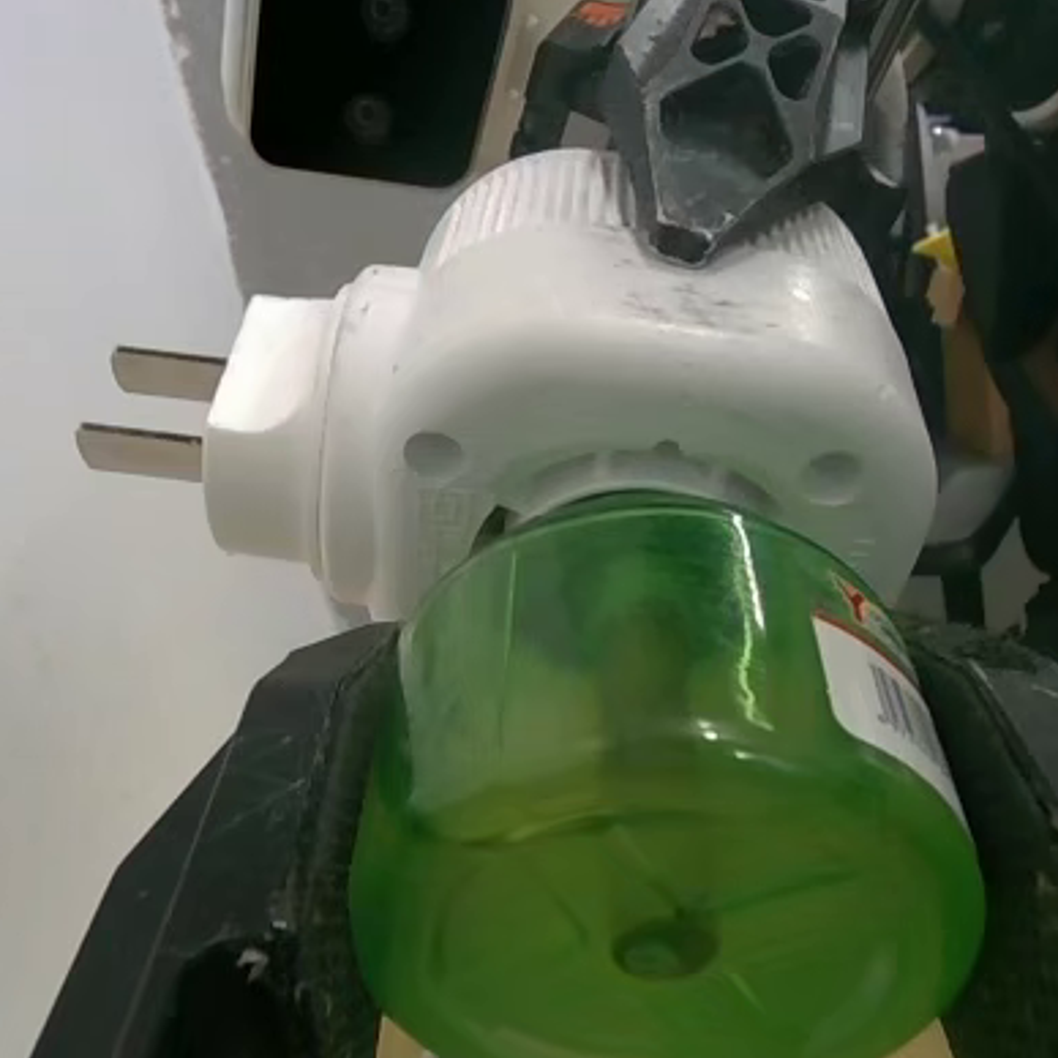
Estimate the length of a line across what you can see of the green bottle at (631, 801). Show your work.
Real size ≈ 3.9 cm
Edges: (369, 801), (955, 801)
Size in pixels = 955 - 369 = 586 px
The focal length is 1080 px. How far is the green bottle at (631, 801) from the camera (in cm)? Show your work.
Depth = focal length * real size / size in pixels = 1080 * 3.9 / 586 = 7.2 cm
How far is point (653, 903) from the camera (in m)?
0.072
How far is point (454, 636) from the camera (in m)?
0.080
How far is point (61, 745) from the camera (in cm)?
36.7
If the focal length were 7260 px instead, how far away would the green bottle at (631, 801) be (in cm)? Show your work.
Depth = focal length * real size / size in pixels = 7260 * 3.9 / 586 = 48.3 cm
